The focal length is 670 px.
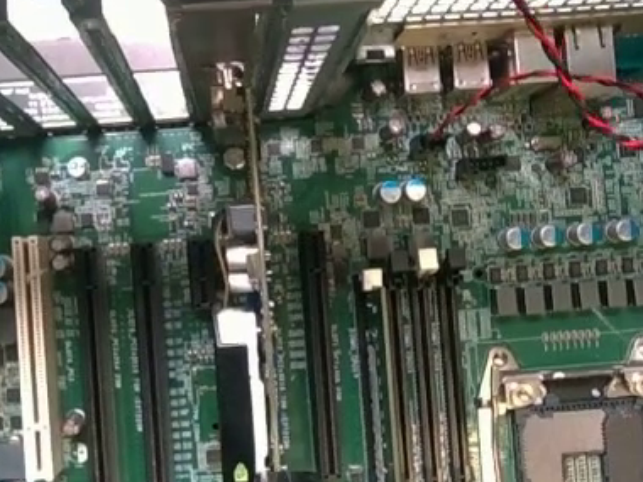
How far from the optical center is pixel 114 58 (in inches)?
6.55

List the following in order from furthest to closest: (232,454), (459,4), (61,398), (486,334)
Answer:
(486,334), (61,398), (459,4), (232,454)

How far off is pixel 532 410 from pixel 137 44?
0.190 metres

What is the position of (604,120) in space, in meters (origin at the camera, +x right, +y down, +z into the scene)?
(0.106, -0.045, 0.265)

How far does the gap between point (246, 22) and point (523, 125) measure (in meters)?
0.148

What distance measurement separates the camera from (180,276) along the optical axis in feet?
0.796

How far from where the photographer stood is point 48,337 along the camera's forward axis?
0.750 ft

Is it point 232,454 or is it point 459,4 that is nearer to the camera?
point 232,454

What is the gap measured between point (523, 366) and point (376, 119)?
10.8cm

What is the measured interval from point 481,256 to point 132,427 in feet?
0.474

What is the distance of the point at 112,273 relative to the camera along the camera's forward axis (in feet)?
0.784

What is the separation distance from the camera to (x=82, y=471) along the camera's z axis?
23.3 cm

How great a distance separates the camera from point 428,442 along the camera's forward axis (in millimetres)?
251

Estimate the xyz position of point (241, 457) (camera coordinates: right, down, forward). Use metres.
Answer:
(-0.021, 0.056, 0.170)

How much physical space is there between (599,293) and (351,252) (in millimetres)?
94

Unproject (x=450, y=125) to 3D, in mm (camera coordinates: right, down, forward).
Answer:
(48, -43, 260)

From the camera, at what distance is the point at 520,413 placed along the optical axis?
25.6 centimetres

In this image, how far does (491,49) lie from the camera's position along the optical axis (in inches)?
9.86

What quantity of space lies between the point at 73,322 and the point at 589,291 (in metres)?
0.190

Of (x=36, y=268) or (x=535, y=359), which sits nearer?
(x=36, y=268)

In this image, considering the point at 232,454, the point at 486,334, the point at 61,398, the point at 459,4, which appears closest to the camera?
the point at 232,454

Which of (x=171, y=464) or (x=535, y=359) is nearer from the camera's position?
(x=171, y=464)

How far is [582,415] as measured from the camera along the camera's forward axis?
0.259 m
